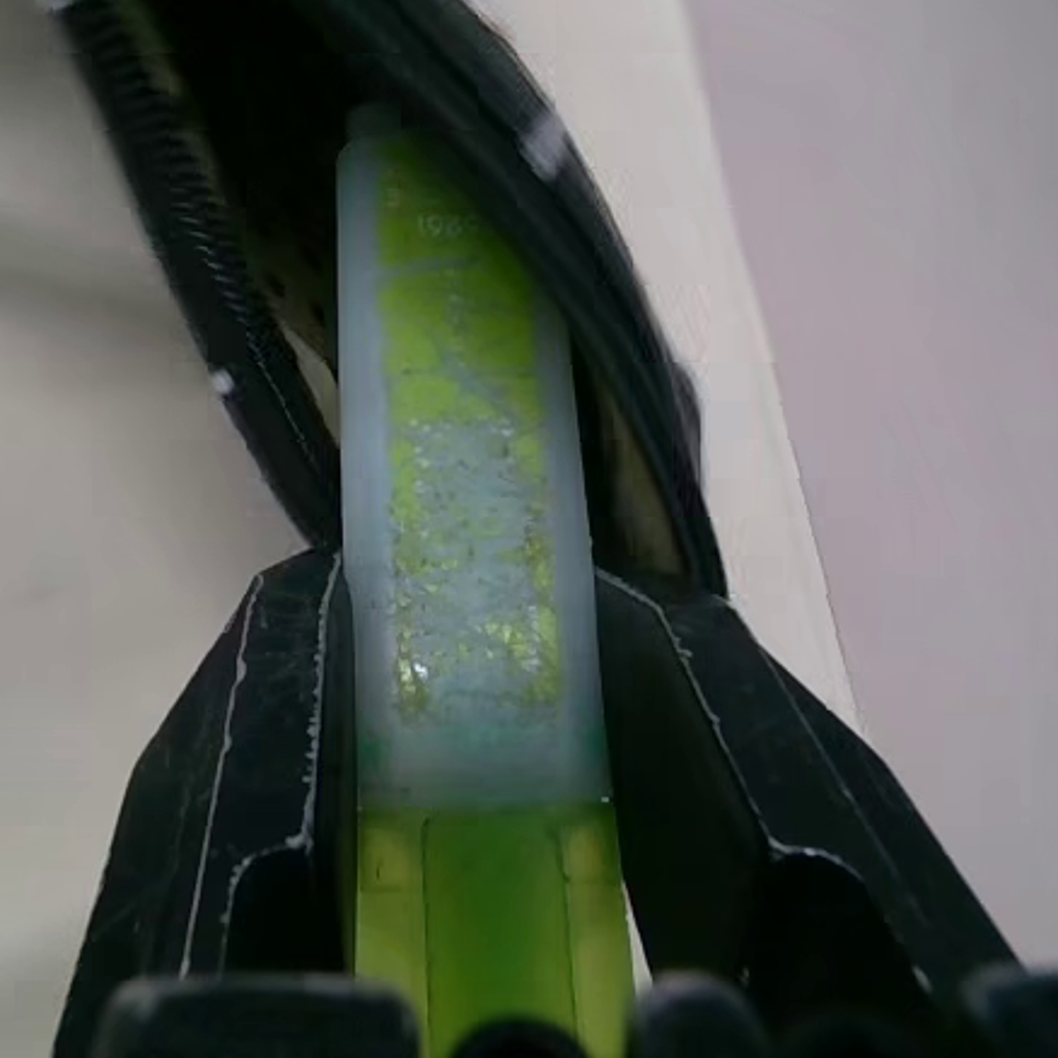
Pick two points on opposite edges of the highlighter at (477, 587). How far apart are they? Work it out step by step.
Physical size ≈ 2.3 cm
Edge pixels: (349, 591), (595, 585)
Apparent size = √((595 − 349)² + (591 − 585)²) = 246 px
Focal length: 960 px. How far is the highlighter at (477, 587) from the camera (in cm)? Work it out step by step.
Depth = focal length × physical size / apparent size = 960 × 2.3 / 246 = 9.0 cm
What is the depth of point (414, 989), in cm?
8.0
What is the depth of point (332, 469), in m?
0.098
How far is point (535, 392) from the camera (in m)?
0.092
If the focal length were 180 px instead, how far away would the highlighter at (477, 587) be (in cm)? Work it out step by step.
Depth = focal length × physical size / apparent size = 180 × 2.3 / 246 = 1.7 cm
